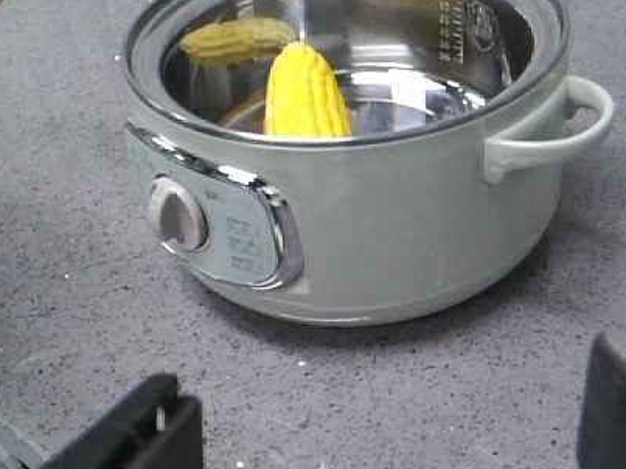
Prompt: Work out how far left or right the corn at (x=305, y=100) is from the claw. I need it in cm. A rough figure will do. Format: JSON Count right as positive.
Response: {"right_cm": -4}

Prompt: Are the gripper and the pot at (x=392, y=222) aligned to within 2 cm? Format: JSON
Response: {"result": false}

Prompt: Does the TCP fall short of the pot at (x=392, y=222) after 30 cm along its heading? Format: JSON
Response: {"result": false}

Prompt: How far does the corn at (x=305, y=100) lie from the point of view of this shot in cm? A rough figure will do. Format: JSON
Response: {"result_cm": 43}

